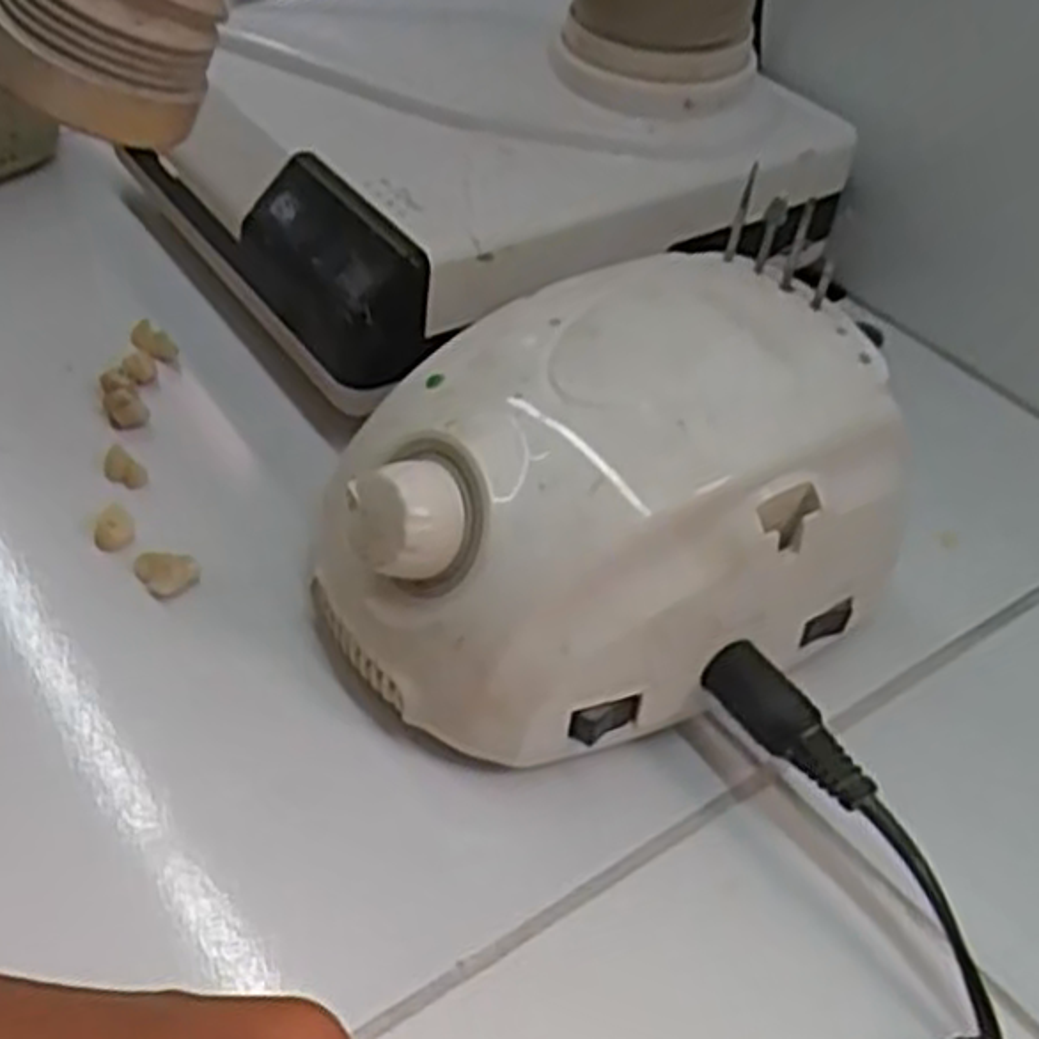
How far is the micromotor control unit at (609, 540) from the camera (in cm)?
31.2
